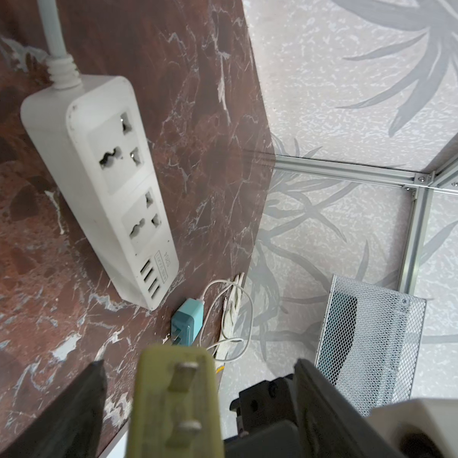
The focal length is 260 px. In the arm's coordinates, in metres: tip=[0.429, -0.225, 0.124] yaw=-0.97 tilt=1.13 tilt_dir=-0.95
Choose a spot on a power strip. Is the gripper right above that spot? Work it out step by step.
Power strip: at (83, 123)
Going straight down, the gripper lands at: (15, 289)
Offset right in the image ≈ 0.033 m
Offset up in the image ≈ 0.077 m
Image right, in the arm's axes = (cos(yaw), sin(yaw)) = (cos(-0.97), sin(-0.97)) = (0.565, -0.825)
Image up, in the arm's axes = (-sin(yaw), cos(yaw)) = (0.825, 0.565)
Move = offset right × image right + offset up × image up = 0.033 × (0.565, -0.825) + 0.077 × (0.825, 0.565) = (0.082, 0.016) m
New position = tip + move = (0.429, -0.225) + (0.082, 0.016) = (0.511, -0.209) m
Length of the move = √(0.082² + 0.016²) = 0.084 m
Lined up (within 0.02 m)? 0.084 ≥ 0.02, so no
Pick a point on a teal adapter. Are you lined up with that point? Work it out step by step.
Teal adapter: at (187, 320)
Going straight down, the gripper lands at: (15, 289)
Offset right in the image ≈ 0.148 m
Offset up in the image ≈ -0.145 m
Image right, in the arm's axes = (cos(yaw), sin(yaw)) = (cos(-0.97), sin(-0.97)) = (0.565, -0.825)
Image up, in the arm's axes = (-sin(yaw), cos(yaw)) = (0.825, 0.565)
Move = offset right × image right + offset up × image up = 0.148 × (0.565, -0.825) + (-0.145) × (0.825, 0.565) = (-0.036, -0.204) m
New position = tip + move = (0.429, -0.225) + (-0.036, -0.204) = (0.393, -0.429) m
Length of the move = √((-0.036)² + (-0.204)²) = 0.207 m
Lined up (within 0.02 m)? 0.207 ≥ 0.02, so no
